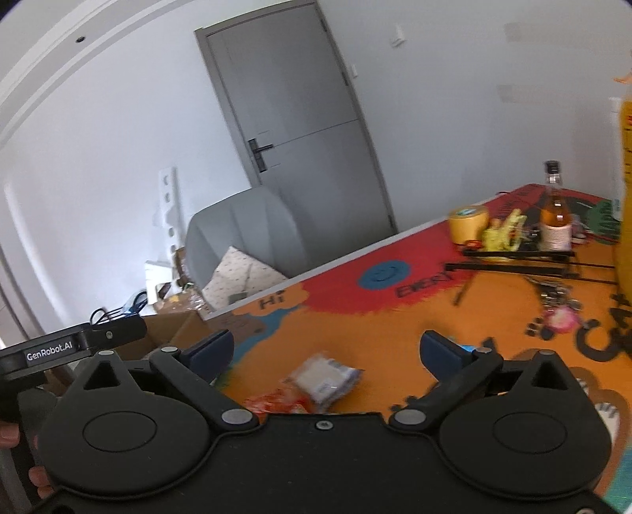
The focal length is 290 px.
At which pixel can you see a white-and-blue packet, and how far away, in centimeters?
[326, 380], 30.0 centimeters

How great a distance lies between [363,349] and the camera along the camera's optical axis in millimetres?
360

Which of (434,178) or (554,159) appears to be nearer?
(554,159)

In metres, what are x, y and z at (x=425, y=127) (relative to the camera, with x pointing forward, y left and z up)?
(1.168, -0.449, 0.598)

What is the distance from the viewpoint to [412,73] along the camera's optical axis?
104.1 centimetres

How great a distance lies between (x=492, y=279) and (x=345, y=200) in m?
1.718

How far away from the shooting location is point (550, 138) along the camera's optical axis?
55.1cm

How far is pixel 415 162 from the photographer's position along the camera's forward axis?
1429 millimetres

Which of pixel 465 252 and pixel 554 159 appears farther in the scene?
pixel 554 159

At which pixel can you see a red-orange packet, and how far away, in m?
[277, 403], 0.282 m

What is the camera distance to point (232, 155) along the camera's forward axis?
1.782m

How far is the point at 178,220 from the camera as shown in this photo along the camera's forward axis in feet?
5.849

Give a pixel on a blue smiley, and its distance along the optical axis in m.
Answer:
[383, 275], 0.505 m

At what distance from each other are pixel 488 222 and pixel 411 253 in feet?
0.519

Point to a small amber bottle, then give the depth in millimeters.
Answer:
(555,214), 337 millimeters

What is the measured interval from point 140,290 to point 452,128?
218.5 centimetres

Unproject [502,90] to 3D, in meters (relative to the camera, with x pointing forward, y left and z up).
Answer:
(0.635, -0.514, 0.494)

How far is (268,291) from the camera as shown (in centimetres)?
60.7

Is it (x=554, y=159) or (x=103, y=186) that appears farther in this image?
(x=103, y=186)

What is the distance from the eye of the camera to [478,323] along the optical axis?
32.0 cm

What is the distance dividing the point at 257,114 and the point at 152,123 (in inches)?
28.79
